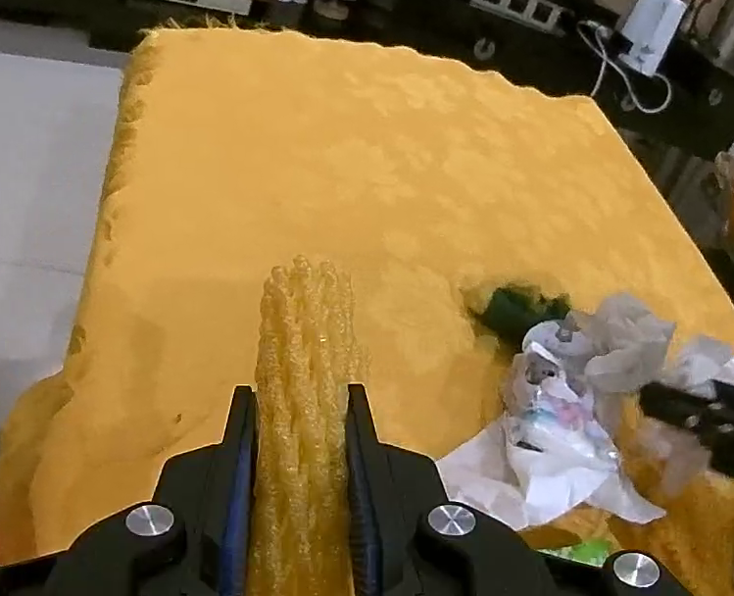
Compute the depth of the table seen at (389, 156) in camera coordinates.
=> 46.4cm
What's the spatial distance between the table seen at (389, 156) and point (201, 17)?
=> 105.0cm
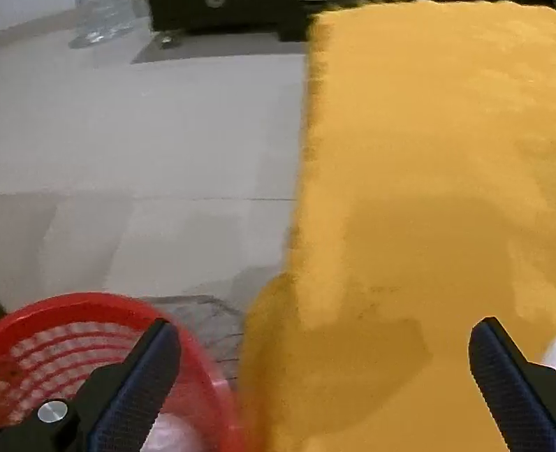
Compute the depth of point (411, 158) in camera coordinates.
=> 29.6cm
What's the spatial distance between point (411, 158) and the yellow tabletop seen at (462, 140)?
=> 5.0cm
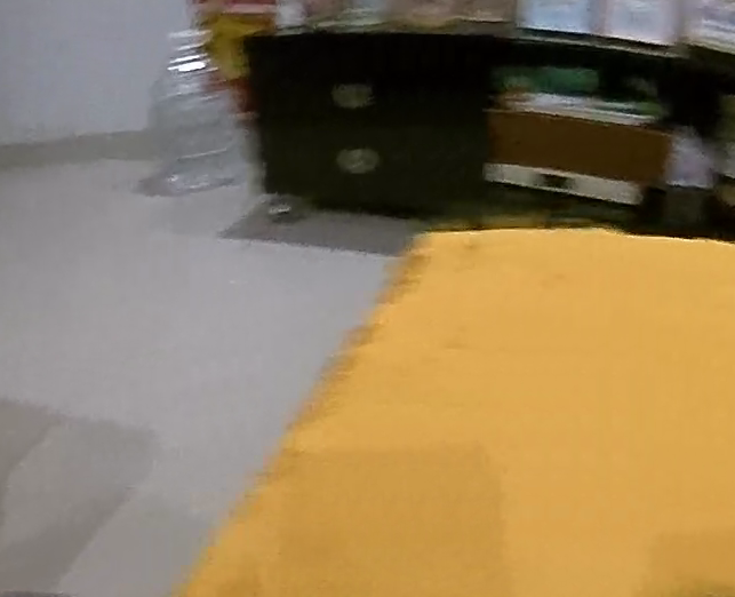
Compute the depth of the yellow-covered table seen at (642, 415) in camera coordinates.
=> 36.8cm
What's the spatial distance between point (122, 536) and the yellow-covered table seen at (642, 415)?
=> 68.2cm
